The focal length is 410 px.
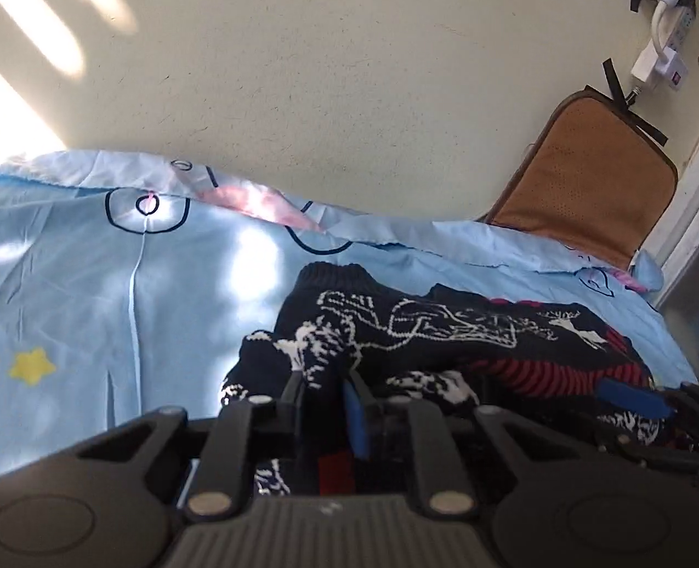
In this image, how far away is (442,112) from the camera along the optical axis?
1.405 feet

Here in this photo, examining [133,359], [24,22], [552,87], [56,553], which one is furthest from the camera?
[552,87]

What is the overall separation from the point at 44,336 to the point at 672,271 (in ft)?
2.980

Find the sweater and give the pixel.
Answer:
(457, 342)

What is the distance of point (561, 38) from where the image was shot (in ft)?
1.254

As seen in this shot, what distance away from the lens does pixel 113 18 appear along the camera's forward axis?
0.922 feet

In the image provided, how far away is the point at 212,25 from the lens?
1.037ft

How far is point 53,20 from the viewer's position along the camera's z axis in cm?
25.7

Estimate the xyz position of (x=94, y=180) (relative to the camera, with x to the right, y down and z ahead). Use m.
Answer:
(-0.237, -0.098, 0.322)

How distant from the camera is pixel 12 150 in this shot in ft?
1.028

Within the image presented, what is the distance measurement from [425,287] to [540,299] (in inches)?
6.34

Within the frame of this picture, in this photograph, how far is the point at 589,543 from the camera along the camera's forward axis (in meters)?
0.045

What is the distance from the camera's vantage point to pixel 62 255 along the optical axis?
0.243 meters

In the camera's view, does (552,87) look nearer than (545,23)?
No

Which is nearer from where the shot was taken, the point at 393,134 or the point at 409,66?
the point at 409,66

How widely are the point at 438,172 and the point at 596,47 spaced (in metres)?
0.285

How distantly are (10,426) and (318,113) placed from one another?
385 mm

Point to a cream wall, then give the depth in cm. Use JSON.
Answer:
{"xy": [347, 74], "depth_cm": 38.1}

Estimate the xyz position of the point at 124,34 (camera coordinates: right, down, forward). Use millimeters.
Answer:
(-213, -241, 295)

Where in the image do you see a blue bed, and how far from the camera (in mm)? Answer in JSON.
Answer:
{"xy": [73, 293], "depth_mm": 223}
